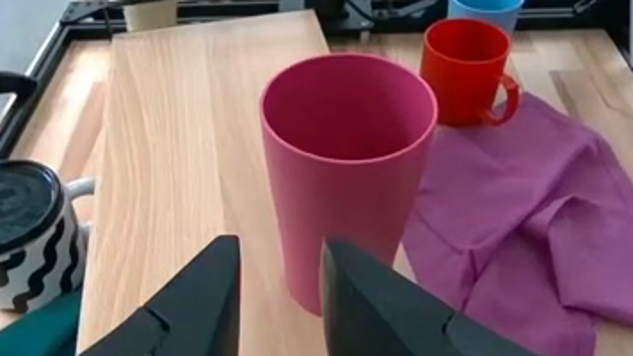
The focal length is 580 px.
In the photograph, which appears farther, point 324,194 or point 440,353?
point 324,194

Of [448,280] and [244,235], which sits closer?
[244,235]

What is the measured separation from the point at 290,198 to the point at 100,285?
14.9 centimetres

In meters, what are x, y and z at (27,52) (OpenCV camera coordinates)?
(-1.227, -0.534, 2.294)

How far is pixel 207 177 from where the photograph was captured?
1.298ft

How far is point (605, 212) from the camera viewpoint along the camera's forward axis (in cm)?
56.3

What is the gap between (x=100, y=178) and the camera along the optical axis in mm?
397

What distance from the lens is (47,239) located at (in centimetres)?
43.9

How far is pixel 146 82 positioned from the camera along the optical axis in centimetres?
47.7

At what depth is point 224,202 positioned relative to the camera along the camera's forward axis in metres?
0.379

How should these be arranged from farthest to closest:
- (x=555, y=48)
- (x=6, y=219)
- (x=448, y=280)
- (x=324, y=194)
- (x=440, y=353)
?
(x=555, y=48) → (x=448, y=280) → (x=6, y=219) → (x=324, y=194) → (x=440, y=353)

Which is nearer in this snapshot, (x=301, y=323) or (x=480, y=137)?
(x=301, y=323)

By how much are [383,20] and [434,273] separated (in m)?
0.394

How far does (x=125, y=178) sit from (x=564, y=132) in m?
0.463

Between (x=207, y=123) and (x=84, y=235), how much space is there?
0.171 metres

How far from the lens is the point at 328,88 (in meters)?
0.282

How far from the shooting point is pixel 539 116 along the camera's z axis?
0.666 meters

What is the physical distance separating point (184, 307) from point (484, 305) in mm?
444

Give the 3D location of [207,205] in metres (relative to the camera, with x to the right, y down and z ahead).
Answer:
(-0.073, 0.018, 0.376)

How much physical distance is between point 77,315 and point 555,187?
1.441 feet

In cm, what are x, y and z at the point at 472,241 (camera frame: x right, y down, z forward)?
(13.4, 5.5, 53.0)

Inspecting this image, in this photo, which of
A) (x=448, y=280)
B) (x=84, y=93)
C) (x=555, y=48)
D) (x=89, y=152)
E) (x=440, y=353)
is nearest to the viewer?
(x=440, y=353)

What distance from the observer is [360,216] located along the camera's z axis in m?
0.253
